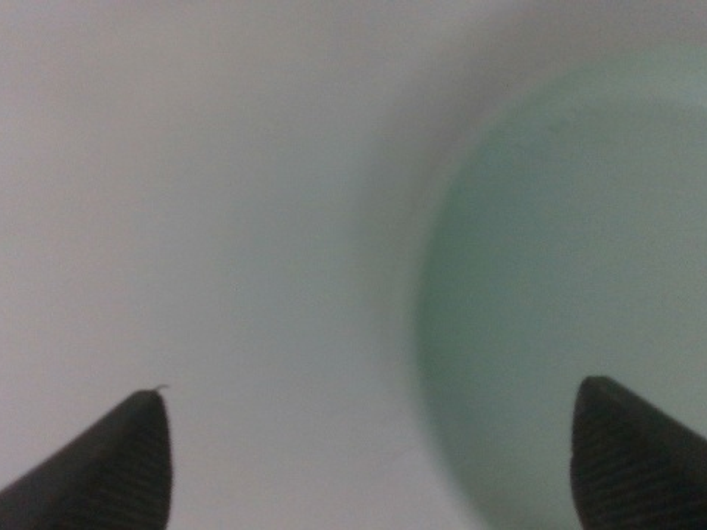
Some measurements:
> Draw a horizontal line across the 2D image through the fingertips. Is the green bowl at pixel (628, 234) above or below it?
above
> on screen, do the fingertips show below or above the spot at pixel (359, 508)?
above
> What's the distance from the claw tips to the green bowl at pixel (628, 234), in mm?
148mm
